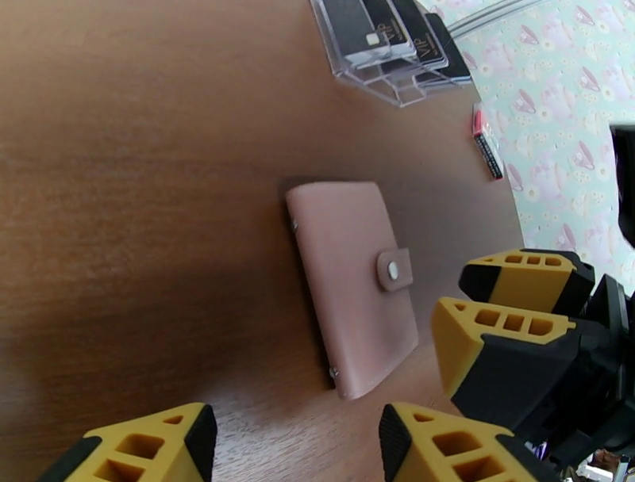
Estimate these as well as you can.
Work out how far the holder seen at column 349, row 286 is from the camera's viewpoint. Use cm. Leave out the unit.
16.2
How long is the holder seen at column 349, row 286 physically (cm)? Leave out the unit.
10.9
